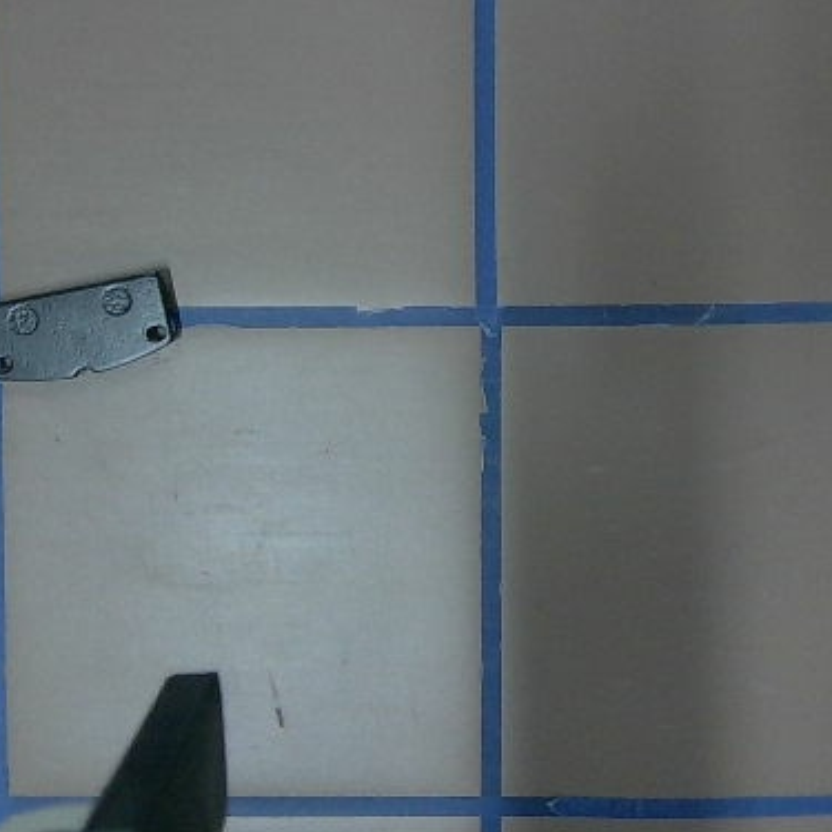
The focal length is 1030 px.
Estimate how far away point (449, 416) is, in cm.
49.4
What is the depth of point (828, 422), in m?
0.492
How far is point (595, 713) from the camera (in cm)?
49.9
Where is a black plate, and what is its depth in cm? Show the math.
Pixel: (78, 329)
Edge pixels: (70, 288), (88, 371)
Size in pixels = √((88 - 70)² + (371 - 288)²) = 85 px
Actual size ≈ 4.0 cm
Depth = focal length × actual size / size in pixels = 1030 × 4.0 / 85 = 48.5 cm
